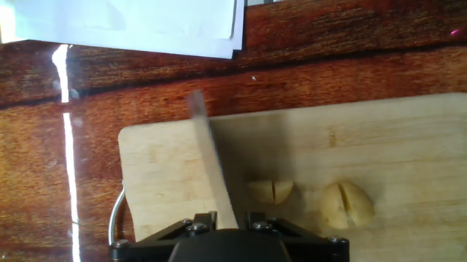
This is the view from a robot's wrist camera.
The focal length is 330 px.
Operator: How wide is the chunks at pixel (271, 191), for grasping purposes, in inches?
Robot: Approximately 0.9 in.
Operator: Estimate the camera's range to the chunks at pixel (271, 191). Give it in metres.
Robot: About 0.306 m.
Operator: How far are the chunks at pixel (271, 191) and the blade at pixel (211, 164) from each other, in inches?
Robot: 2.4 in
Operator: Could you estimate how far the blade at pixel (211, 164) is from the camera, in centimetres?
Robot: I'd estimate 31.5 cm.
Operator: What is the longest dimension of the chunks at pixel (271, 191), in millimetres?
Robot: Roughly 38 mm at its longest.
